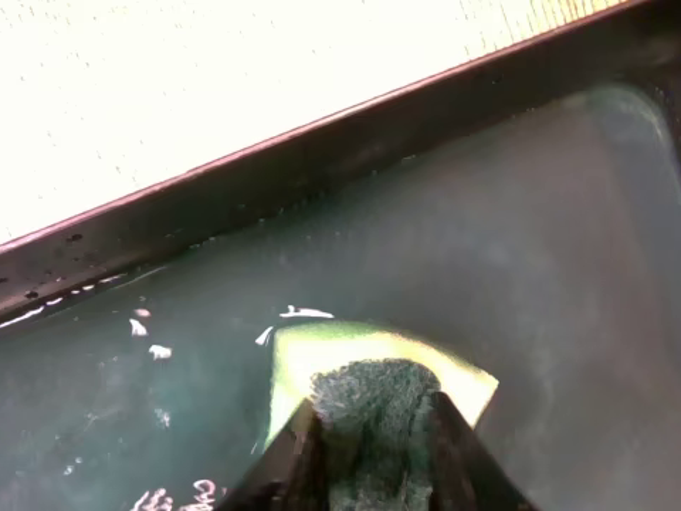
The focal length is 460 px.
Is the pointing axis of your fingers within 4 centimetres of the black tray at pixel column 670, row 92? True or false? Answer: false
